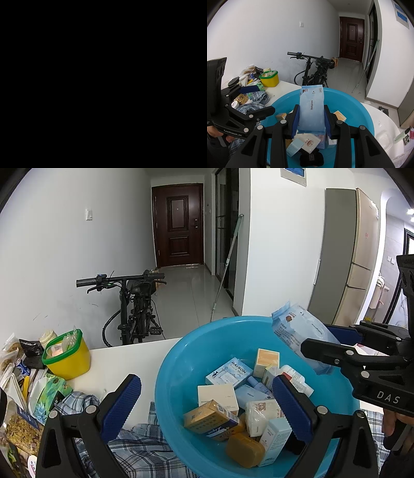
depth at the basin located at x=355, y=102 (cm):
25
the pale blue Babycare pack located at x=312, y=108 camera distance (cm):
11
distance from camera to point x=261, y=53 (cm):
68
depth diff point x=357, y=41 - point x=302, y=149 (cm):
256
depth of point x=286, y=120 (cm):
8
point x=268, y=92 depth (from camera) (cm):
48
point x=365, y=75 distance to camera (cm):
216
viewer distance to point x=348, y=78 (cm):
205
